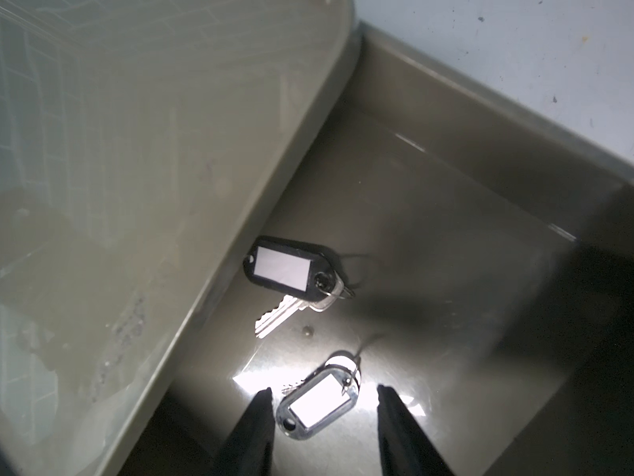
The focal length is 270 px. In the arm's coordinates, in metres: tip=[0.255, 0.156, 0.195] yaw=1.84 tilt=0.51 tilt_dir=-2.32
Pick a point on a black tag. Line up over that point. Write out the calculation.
Black tag: at (290, 272)
Where the gripper would land: (343, 353)
Error right in the picture ≈ -0.024 m
Error up in the picture ≈ 0.038 m
Picture right, in the arm's axes = (cos(yaw), sin(yaw)) = (cos(1.84), sin(1.84)) = (-0.266, 0.964)
Picture up, in the arm's axes = (-sin(yaw), cos(yaw)) = (-0.964, -0.266)
Move = error right × picture right + error up × picture up = -0.024 × (-0.266, 0.964) + 0.038 × (-0.964, -0.266) = (-0.030, -0.033) m
New position = tip + move = (0.255, 0.156) + (-0.030, -0.033) = (0.225, 0.123) m
Distance to move = √((-0.030)² + (-0.033)²) = 0.045 m
Lined up before moving (within 0.02 m)? 0.045 ≥ 0.02, so no
